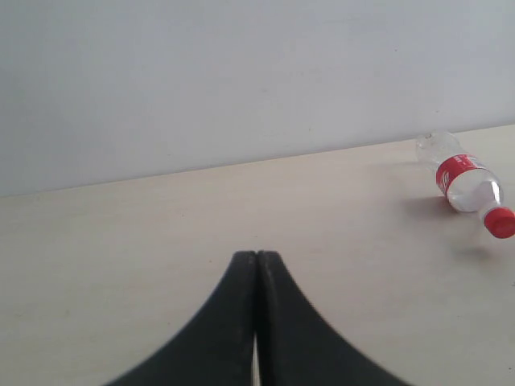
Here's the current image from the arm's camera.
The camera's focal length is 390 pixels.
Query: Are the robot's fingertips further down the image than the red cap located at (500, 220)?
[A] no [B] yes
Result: B
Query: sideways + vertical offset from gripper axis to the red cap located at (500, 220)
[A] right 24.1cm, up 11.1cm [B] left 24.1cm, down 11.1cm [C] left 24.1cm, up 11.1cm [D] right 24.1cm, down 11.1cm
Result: D
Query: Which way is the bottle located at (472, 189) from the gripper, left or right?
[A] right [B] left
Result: A
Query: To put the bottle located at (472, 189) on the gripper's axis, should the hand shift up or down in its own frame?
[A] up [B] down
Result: B
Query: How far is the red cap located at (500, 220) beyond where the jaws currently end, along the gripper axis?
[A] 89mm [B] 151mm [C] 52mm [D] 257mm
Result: D
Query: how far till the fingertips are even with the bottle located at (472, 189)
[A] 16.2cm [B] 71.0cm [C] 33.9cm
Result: C
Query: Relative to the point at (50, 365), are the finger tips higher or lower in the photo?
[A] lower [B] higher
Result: B
